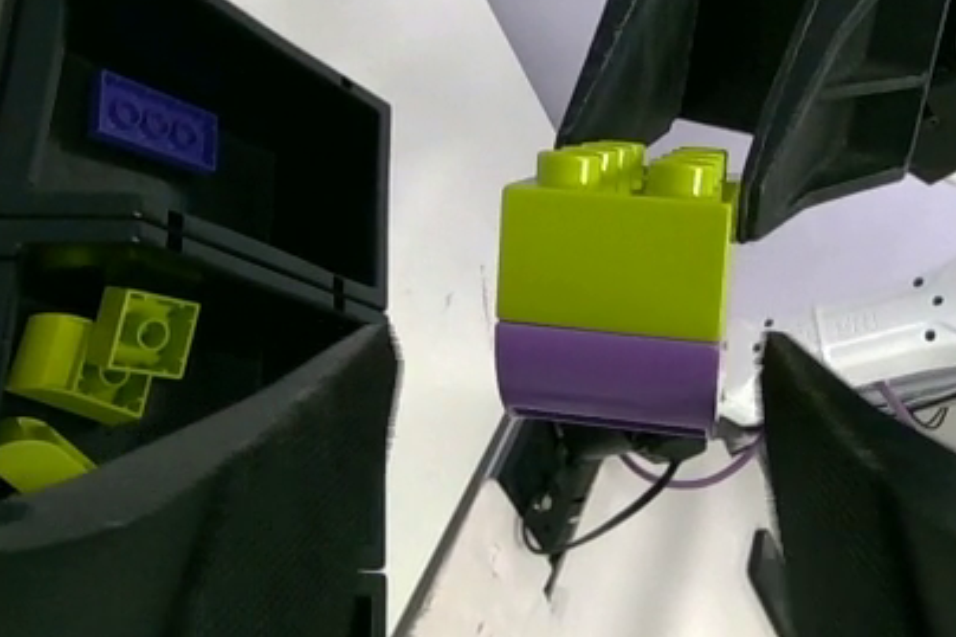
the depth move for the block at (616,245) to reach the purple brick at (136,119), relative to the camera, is farther
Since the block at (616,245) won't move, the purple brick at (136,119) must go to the right in the image to meet it.
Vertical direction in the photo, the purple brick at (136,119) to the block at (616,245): down.
